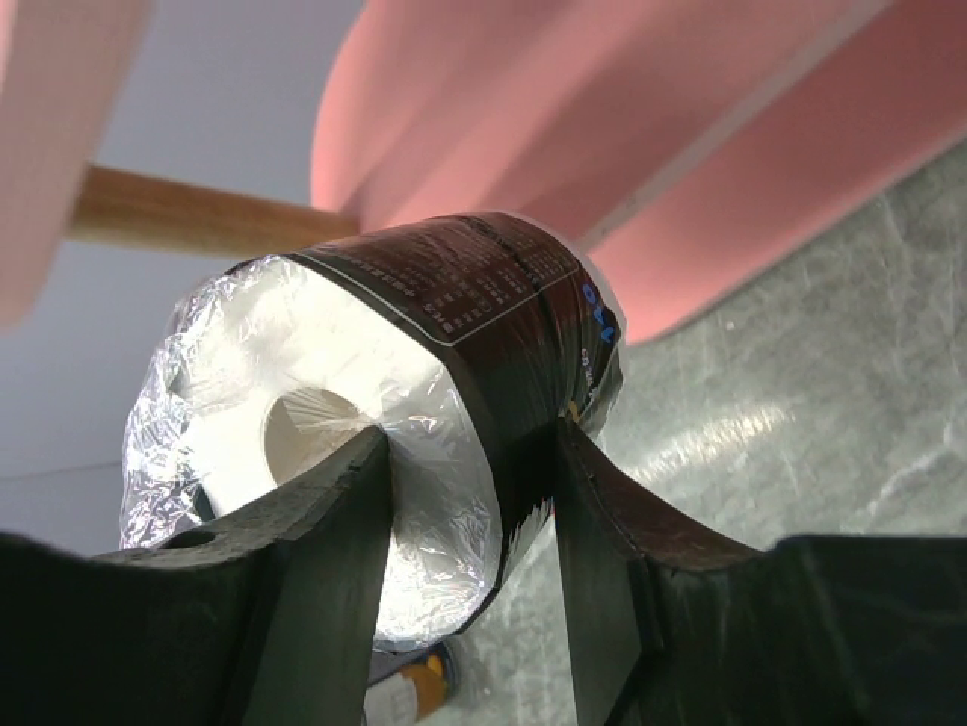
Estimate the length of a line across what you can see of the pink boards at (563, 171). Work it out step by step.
True size ~ 30.8 cm
Endpoints: (312, 171), (910, 171)
Size in pixels = 910 - 312 = 598 px
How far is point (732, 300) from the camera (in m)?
0.37
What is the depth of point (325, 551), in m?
0.09
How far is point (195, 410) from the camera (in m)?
0.15
